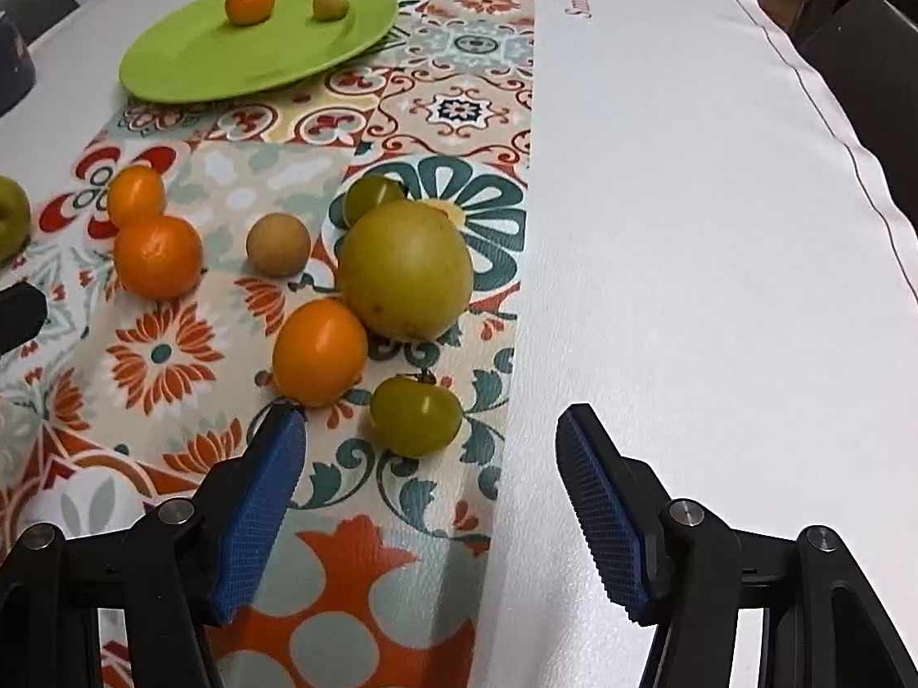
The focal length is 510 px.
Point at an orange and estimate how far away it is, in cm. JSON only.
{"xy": [321, 350], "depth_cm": 16.1}
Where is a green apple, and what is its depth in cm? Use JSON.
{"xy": [2, 206], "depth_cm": 20.1}
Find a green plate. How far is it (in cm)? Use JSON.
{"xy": [193, 55], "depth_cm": 34.0}
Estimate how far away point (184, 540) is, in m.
0.07
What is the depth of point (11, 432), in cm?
16.0
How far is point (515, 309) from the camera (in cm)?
20.3
